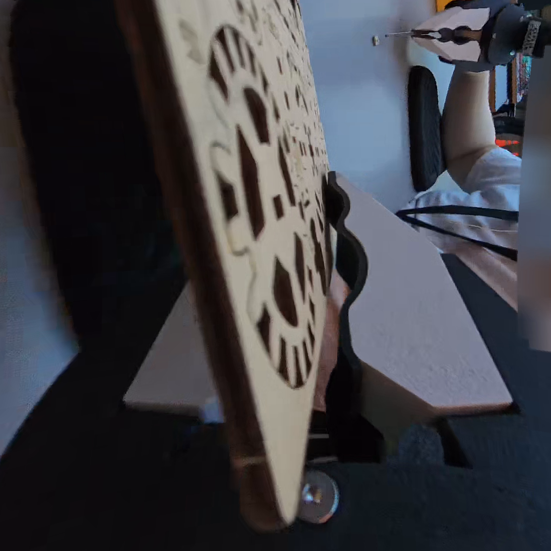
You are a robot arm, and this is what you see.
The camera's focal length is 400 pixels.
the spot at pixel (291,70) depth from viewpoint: 102 millimetres
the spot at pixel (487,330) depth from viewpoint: 74 millimetres
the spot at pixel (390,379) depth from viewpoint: 69 millimetres
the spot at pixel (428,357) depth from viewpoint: 72 millimetres
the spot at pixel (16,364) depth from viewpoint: 153 millimetres
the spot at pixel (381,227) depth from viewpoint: 101 millimetres
